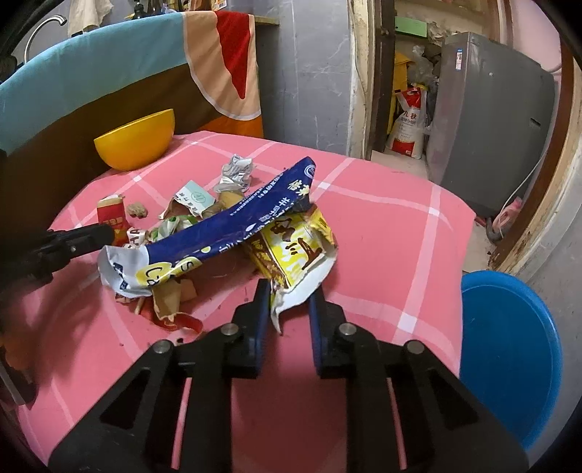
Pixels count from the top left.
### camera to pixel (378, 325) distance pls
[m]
around 0.098 meters

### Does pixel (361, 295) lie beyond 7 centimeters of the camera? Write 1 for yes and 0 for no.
1

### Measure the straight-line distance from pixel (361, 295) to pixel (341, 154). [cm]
around 59.5 centimeters

